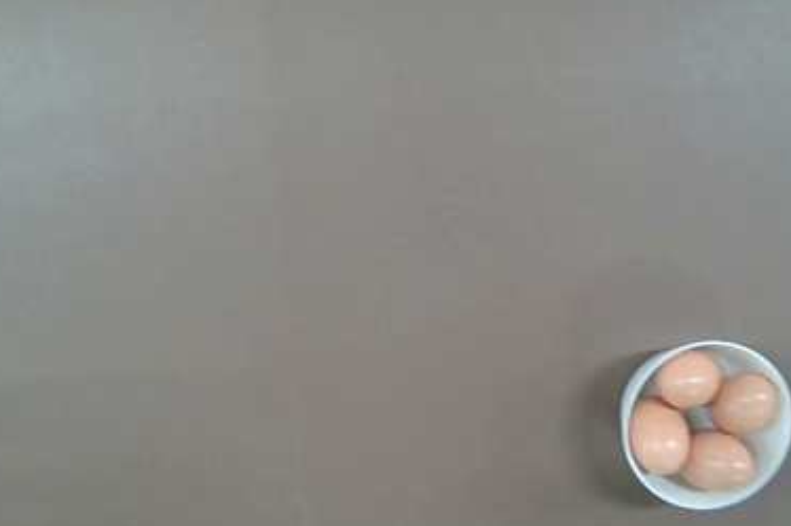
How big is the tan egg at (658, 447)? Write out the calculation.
Physical span ≈ 5.0 cm
Opposite edges: (658, 400), (658, 474)
Span in the image = 474 − 400 = 74 px
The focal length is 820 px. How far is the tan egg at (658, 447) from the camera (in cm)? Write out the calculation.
Distance from the camera = focal length × physical span ÷ span in the image = 820 × 5.0 ÷ 74 = 55.4 cm
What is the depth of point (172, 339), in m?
0.574
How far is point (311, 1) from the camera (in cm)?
54.7
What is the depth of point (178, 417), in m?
0.582
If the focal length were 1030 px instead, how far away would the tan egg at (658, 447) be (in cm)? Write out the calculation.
Distance from the camera = focal length × physical span ÷ span in the image = 1030 × 5.0 ÷ 74 = 69.6 cm
